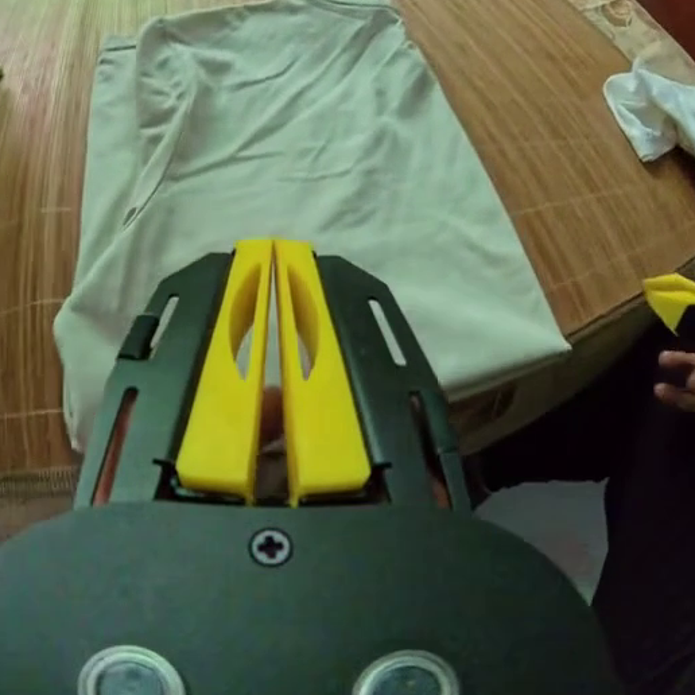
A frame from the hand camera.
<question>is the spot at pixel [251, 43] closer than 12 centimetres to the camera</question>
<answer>no</answer>
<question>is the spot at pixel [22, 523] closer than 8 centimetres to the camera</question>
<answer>no</answer>
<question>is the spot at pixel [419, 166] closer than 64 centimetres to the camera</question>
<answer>yes</answer>
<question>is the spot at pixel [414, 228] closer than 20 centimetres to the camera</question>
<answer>no</answer>
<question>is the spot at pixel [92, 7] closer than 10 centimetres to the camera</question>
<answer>no</answer>
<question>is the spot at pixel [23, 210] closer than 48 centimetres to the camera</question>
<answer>yes</answer>
